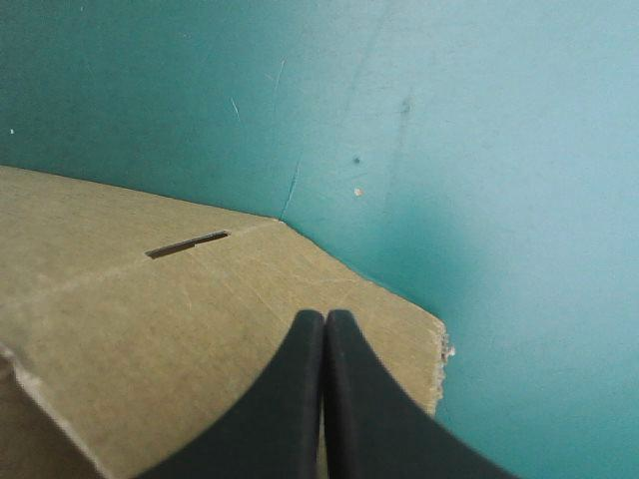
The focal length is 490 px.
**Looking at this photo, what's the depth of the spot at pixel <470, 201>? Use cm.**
25.4cm.

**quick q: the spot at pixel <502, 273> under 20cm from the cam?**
Nope.

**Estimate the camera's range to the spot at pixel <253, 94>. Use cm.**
27.6cm.

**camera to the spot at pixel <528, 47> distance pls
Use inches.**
9.6in.

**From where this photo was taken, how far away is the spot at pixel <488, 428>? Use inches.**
10.1in.

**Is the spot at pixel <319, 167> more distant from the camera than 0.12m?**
Yep.

